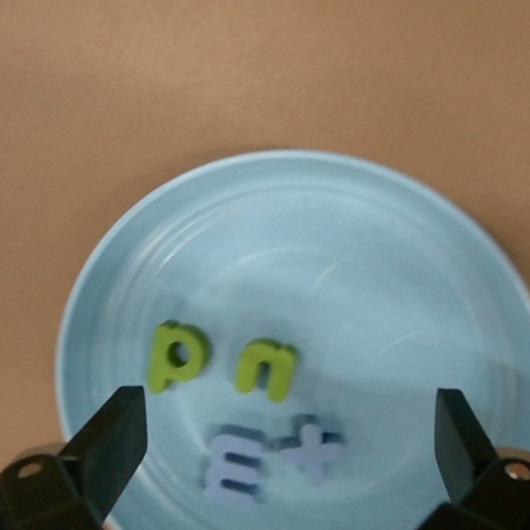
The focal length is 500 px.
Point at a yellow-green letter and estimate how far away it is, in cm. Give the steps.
Location: (168, 370)
Endpoints: (150, 354), (204, 364)
Span in pixels = √((204 − 150)² + (364 − 354)²) = 55 px
Physical span ≈ 2.5 cm
Depth = focal length × physical span ÷ span in pixels = 500 × 2.5 ÷ 55 = 22.7 cm
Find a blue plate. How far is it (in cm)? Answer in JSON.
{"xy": [326, 255], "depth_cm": 20.9}
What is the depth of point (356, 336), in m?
0.212
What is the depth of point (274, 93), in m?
0.207
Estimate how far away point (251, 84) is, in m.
0.207
